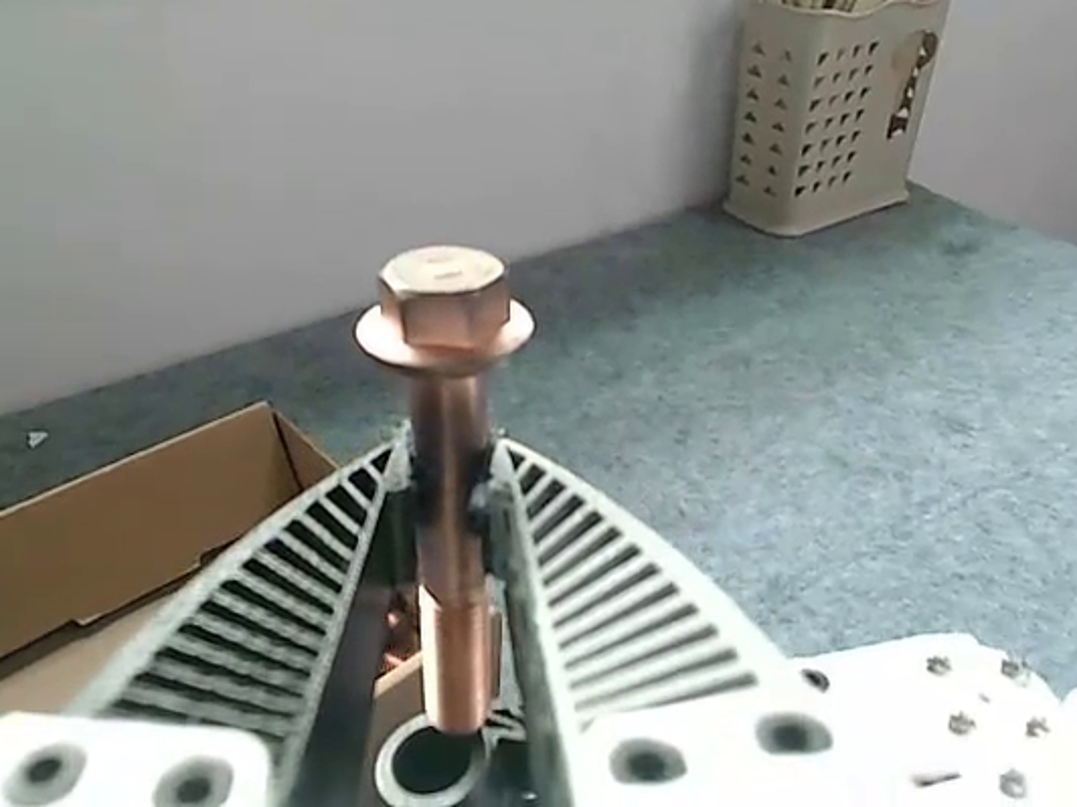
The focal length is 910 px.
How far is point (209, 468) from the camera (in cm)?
37.8
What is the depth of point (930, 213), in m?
0.69
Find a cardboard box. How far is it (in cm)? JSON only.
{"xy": [7, 609], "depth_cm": 33.5}
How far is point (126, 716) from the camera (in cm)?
7.9
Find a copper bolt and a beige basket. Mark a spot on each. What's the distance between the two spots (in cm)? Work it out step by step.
Copper bolt: pixel (444, 322), depth: about 10.6 cm
Beige basket: pixel (835, 83), depth: about 60.8 cm
Gap across the image: about 28.8 cm
Depth gap = 60.8 - 10.6 = 50.2 cm
Straight-line distance = sqrt(gap across the image^2 + depth gap^2) = sqrt(28.8^2 + 50.2^2) = 57.9 cm
